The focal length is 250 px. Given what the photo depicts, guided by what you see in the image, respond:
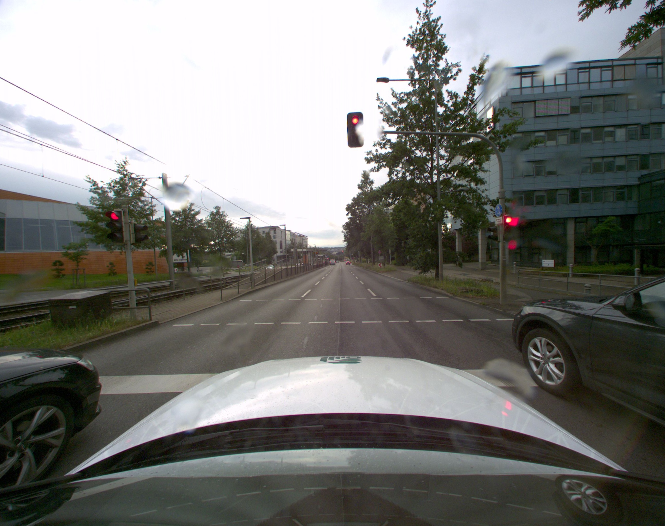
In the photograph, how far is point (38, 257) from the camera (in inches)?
1358

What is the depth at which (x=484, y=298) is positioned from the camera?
32.9ft

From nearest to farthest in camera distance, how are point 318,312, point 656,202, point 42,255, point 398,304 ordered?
point 318,312
point 398,304
point 656,202
point 42,255

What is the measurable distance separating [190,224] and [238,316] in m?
40.4

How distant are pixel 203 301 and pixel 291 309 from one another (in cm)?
466

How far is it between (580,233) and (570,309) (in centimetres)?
3789

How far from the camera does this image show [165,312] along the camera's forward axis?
27.0 feet

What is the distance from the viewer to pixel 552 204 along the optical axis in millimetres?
29011

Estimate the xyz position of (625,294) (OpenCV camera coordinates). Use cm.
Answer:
(242, 28, 209)

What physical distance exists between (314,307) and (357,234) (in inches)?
1615

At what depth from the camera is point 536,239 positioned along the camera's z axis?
107 ft

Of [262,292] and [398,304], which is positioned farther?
[262,292]

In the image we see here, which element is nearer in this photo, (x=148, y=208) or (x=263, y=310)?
(x=263, y=310)

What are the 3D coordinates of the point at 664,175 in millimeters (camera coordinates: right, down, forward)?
(34381, -8967, 26149)

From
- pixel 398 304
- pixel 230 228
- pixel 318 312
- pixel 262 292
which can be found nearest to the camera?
pixel 318 312

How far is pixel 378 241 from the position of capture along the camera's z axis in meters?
36.7

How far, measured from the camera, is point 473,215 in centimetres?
1296

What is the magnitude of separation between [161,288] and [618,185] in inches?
1876

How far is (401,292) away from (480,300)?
367 centimetres

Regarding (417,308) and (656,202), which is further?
(656,202)

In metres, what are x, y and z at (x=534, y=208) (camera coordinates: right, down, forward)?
(23.06, -6.13, 29.08)

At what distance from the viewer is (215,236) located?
5039 centimetres

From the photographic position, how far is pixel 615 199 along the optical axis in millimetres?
28577
